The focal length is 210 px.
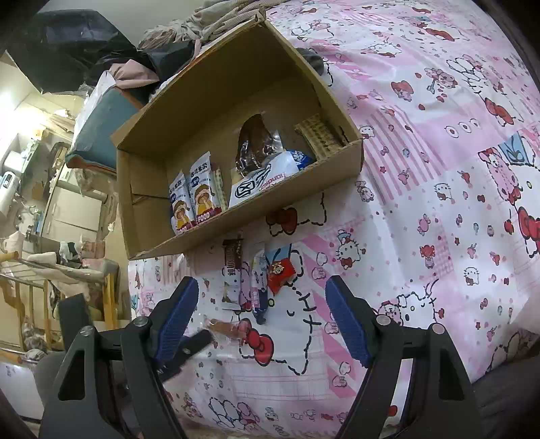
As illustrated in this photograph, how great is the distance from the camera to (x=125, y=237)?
23.1 centimetres

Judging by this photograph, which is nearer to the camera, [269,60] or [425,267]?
[425,267]

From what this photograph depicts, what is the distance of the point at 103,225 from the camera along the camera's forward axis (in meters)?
2.014

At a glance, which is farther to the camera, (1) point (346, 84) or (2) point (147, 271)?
(2) point (147, 271)

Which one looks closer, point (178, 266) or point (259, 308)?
point (259, 308)

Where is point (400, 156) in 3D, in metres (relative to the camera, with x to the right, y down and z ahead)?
(0.138, -0.067, 0.165)

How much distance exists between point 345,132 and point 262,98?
16.2 centimetres

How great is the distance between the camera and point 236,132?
0.271 m

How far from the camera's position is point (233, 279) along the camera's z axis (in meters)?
0.234

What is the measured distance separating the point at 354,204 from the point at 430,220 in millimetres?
80

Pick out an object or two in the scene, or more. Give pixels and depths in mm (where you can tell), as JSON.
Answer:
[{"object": "box", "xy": [247, 209]}, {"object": "bedsheet", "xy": [422, 209], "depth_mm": 145}]

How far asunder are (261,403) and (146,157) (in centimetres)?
39.4

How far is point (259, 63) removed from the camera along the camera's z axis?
0.204 meters

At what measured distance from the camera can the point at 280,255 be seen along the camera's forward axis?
22.3 cm

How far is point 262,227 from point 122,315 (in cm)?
165.0

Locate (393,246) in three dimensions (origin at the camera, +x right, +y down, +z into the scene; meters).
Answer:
(0.118, 0.019, 0.159)

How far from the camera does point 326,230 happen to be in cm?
20.3

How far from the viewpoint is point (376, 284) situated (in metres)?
0.158
